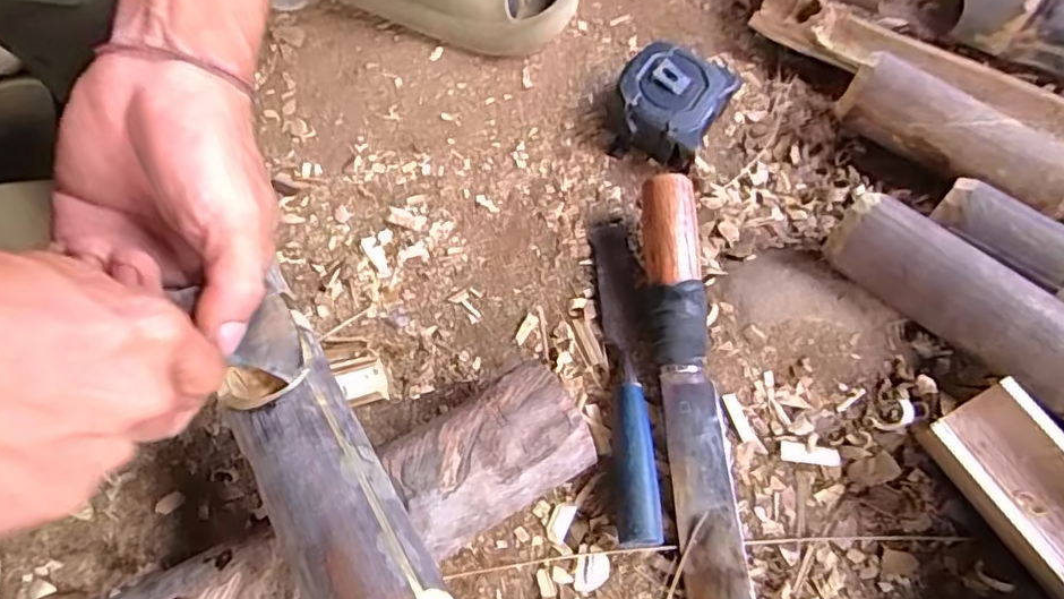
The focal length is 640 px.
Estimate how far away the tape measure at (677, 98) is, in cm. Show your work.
Edge pixels: (694, 51), (647, 157)
Real span ~ 8.9 cm
Apparent span = sqrt((694 - 647)**2 + (157 - 51)**2) = 116 px
Distance = focal length * real span / apparent span = 640 * 8.9 / 116 = 49.1 cm
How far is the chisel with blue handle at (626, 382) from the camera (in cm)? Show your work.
Edge pixels: (607, 217), (643, 547)
Real span ~ 21.9 cm
Apparent span = sqrt((643 - 607)**2 + (547 - 217)**2) = 332 px
Distance = focal length * real span / apparent span = 640 * 21.9 / 332 = 42.2 cm
